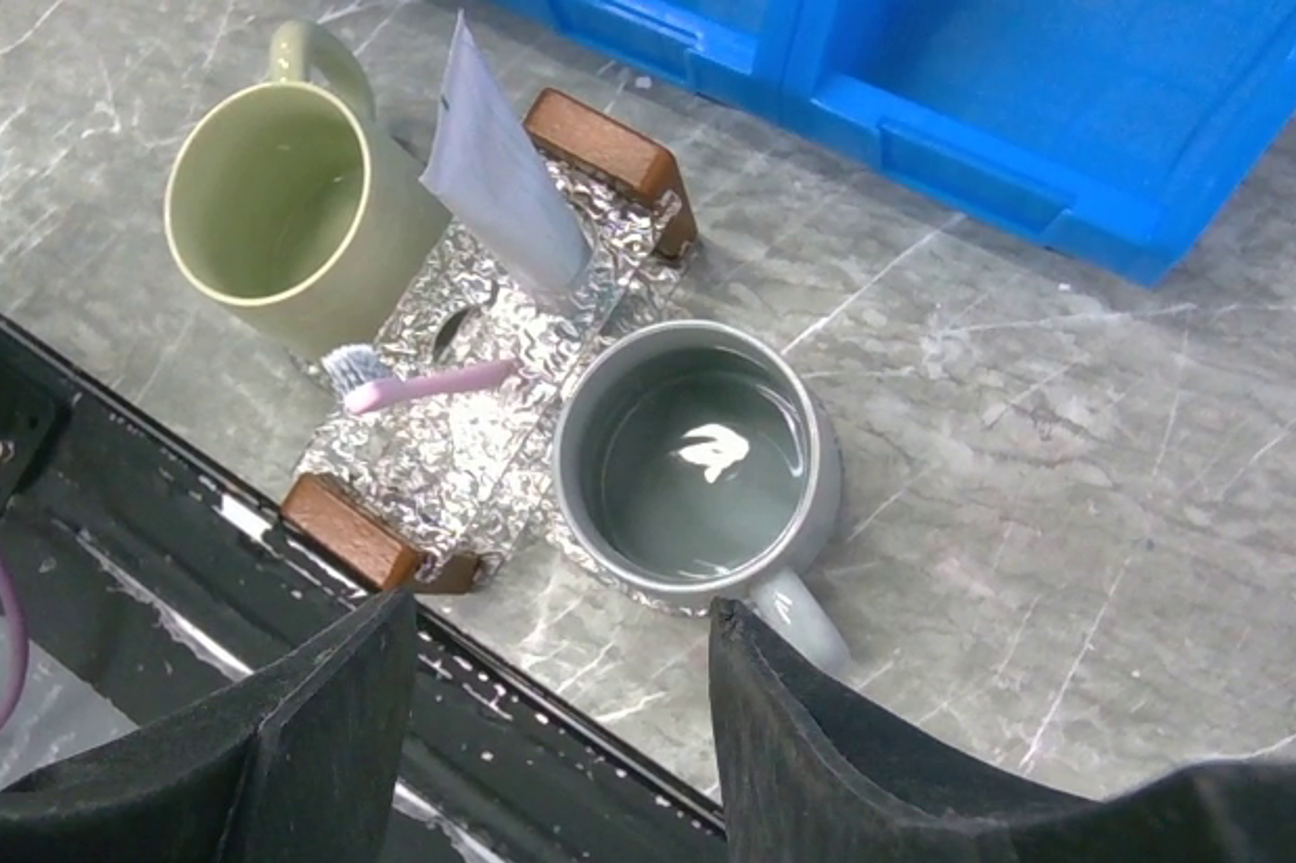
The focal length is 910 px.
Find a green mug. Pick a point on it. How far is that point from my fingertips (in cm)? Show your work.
Where the fingertips would meet: at (556, 611), depth ≈ 14.9 cm
Green mug: at (299, 210), depth ≈ 42.6 cm
Forward = object depth - fingertip depth = 42.6 - 14.9 = 27.7 cm
Right of the fingertips ≈ -13.2 cm
Down from the fingertips ≈ -15.4 cm
Total distance = sqrt(forward^2 + right^2 + down^2) = sqrt(27.7^2 + (-13.2)^2 + (-15.4)^2) = 34.3 cm
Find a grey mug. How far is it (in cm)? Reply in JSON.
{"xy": [695, 460], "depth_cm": 37.9}
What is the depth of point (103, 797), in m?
0.07
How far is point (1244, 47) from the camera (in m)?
0.35
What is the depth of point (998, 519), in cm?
35.7
